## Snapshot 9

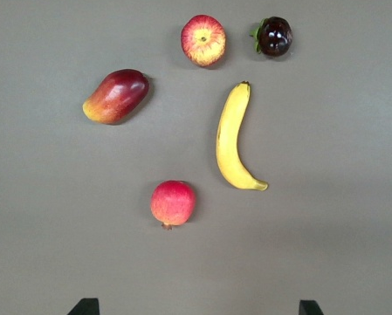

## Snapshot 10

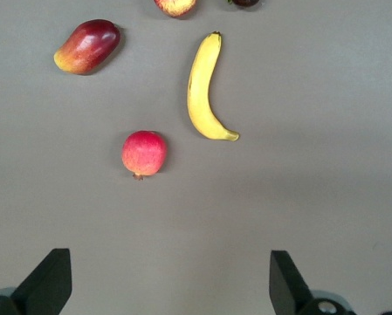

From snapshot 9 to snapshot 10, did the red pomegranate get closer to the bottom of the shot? no
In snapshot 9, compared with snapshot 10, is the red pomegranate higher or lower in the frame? lower
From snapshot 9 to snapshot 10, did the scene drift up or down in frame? up
